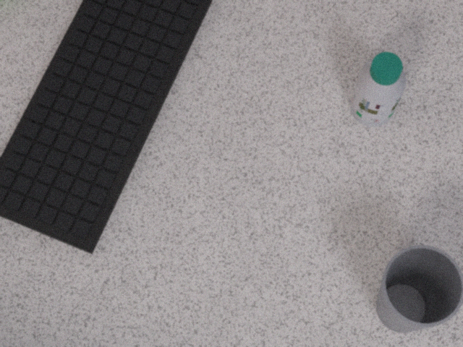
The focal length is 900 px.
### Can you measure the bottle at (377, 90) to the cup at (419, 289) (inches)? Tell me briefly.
I'd say 7.9in.

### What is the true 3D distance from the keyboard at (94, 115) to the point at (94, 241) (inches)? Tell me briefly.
Somewhere around 5.3in.

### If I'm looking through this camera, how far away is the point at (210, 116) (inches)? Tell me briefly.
The camera is 37.6in from the point at (210, 116).

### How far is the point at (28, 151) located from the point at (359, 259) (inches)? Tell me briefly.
Estimated: 14.1in.

